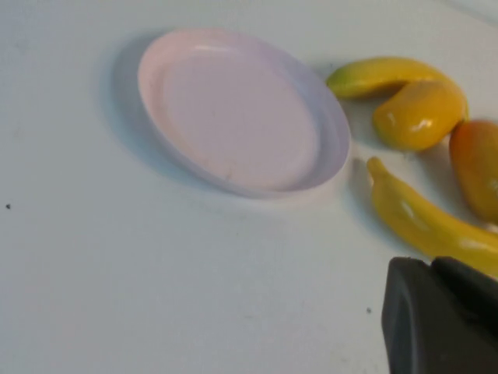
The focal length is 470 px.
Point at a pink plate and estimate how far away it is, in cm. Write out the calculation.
Position in the image: (246, 116)
Opposite edges: (141, 63), (343, 164)
Size in the image = sqrt((343 - 141)^2 + (164 - 63)^2) = 226 px
Real size: about 18.3 cm
Depth = focal length * real size / size in the image = 470 * 18.3 / 226 = 38.1 cm
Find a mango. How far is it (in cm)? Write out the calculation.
Position in the image: (475, 138)
Opposite edges: (473, 121), (473, 211)
Size in the image = 211 - 121 = 90 px
Real size: about 8.8 cm
Depth = focal length * real size / size in the image = 470 * 8.8 / 90 = 46.0 cm
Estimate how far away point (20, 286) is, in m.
0.259
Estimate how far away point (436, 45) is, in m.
0.626
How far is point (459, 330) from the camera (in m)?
0.079
